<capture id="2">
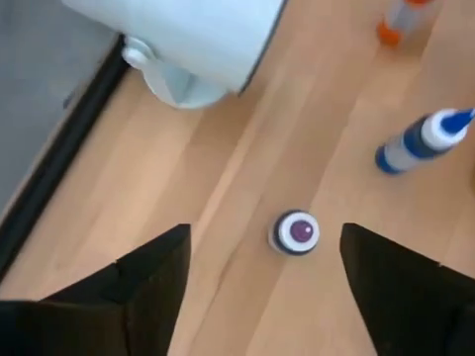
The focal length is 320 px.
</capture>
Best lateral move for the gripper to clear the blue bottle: left.
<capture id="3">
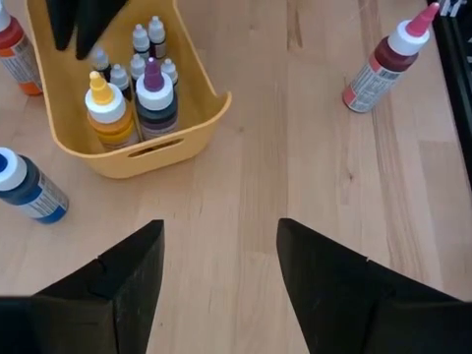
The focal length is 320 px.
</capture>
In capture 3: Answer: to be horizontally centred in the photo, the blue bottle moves right.
